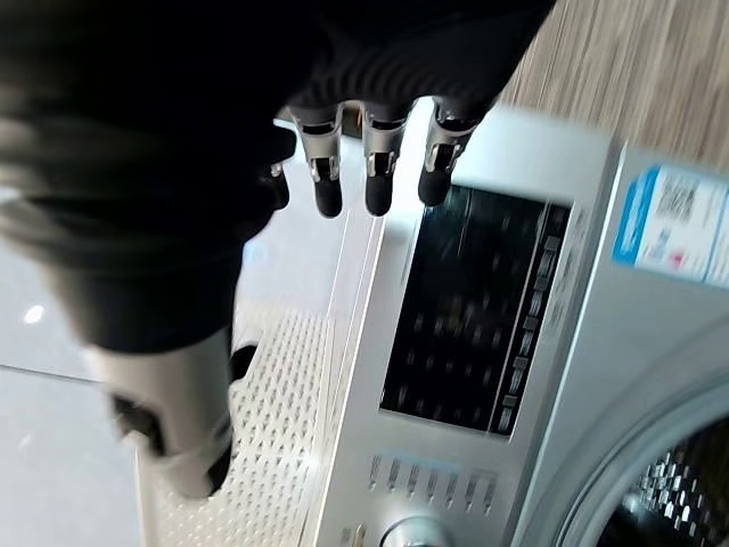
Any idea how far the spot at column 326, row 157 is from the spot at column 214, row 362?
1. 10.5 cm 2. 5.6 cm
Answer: 1.
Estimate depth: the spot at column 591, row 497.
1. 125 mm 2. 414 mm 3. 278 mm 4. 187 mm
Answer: 3.
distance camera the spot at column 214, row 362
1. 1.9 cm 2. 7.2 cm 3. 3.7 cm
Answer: 2.
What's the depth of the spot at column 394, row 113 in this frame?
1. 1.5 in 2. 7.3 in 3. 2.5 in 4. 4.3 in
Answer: 4.
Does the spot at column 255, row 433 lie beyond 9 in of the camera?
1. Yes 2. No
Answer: 1.
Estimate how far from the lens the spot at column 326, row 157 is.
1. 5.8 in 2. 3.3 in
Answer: 1.
